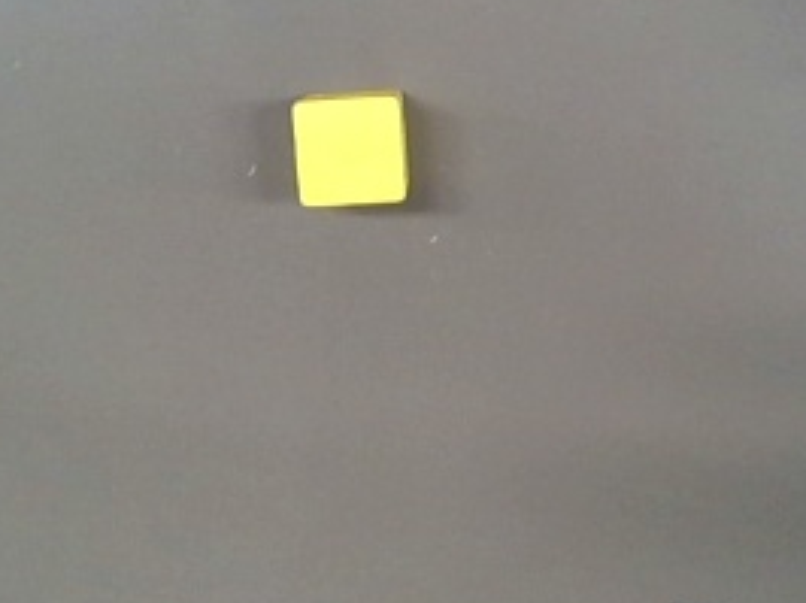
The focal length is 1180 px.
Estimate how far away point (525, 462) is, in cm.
61.9
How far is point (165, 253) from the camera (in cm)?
60.7
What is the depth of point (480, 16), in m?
0.580
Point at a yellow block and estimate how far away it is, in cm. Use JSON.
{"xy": [353, 146], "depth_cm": 54.4}
